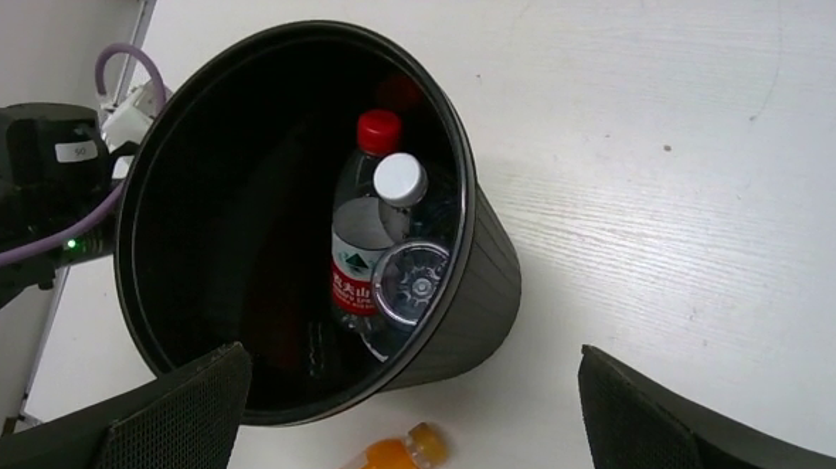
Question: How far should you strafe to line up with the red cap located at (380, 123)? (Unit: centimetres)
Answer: 3.4 cm left

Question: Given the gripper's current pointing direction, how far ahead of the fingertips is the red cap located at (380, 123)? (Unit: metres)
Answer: 0.258 m

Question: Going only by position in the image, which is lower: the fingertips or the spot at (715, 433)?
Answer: The spot at (715, 433)

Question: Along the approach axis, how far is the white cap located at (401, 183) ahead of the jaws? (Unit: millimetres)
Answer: 184 mm

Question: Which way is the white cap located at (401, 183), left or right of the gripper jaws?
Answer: Left

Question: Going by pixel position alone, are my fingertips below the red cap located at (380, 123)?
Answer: Yes

